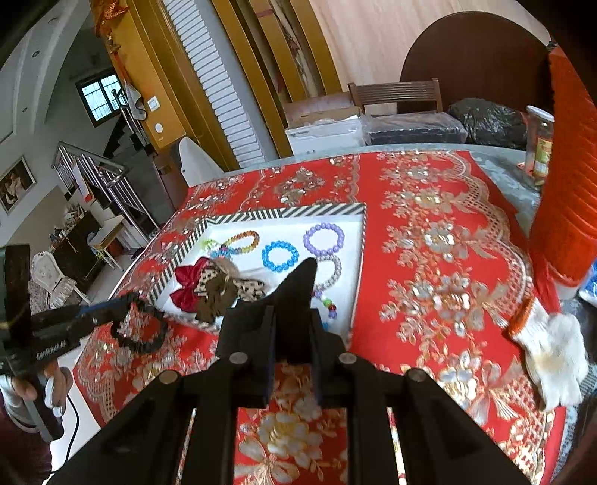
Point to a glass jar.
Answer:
(539, 146)

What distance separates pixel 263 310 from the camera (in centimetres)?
12.0

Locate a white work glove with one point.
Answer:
(552,358)

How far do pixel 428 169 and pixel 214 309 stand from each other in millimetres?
493

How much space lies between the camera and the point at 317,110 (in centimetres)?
89.9

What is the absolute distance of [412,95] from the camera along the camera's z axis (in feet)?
2.138

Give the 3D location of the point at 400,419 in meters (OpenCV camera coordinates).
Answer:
(0.039, 0.057, 0.057)

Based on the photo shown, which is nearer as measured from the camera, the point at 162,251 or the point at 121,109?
the point at 162,251

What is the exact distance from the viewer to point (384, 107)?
897 millimetres

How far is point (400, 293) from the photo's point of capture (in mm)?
245

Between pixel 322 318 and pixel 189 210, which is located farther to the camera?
pixel 189 210

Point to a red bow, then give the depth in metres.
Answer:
(187, 282), 0.353 metres

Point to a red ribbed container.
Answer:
(567, 187)

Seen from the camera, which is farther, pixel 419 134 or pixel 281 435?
pixel 419 134

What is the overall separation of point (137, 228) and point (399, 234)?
255.7 centimetres

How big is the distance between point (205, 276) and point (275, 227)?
0.503 ft

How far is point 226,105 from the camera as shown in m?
1.019

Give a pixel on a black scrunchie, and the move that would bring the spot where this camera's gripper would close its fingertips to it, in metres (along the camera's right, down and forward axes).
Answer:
[138,328], offset (-0.282, 0.102, 0.218)

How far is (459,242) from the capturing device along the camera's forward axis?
257 millimetres

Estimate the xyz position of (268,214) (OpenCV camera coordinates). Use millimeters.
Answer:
(-35, -73, 405)

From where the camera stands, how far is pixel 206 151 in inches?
46.80

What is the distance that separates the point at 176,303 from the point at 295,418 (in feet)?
0.790
